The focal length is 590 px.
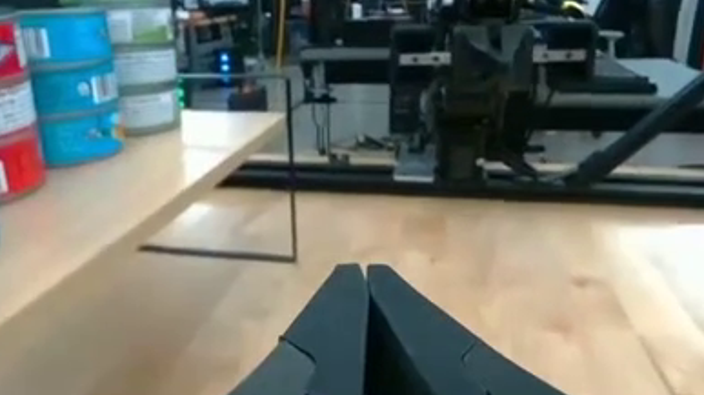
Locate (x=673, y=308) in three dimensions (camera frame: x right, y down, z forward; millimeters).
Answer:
(252, 88, 483)

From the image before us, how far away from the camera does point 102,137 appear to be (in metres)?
0.383

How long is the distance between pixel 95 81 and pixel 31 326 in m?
0.209

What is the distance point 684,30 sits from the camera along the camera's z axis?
492.9 cm

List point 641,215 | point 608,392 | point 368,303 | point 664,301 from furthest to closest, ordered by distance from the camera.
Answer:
point 641,215 → point 664,301 → point 608,392 → point 368,303

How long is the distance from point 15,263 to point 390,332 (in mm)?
213

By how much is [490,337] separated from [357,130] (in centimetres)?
88.5

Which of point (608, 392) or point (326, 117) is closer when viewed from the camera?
point (608, 392)

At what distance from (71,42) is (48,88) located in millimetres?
32

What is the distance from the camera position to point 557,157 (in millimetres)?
877

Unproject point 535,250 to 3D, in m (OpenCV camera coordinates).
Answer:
(0.190, 0.055, 0.632)

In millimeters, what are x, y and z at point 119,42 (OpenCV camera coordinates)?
(-176, -117, 430)

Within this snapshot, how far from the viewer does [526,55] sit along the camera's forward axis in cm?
55.2

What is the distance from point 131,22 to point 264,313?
247 millimetres

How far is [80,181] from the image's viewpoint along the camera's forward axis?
342 millimetres

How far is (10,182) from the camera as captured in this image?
0.299m

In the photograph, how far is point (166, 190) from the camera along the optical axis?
0.330 meters

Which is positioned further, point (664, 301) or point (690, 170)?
point (690, 170)

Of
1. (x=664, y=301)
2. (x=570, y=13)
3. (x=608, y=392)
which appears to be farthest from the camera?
(x=570, y=13)

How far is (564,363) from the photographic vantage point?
41.1 cm

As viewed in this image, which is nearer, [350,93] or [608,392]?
[608,392]

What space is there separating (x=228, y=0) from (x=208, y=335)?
4.884 meters

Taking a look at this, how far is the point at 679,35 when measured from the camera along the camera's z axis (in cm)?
499.8
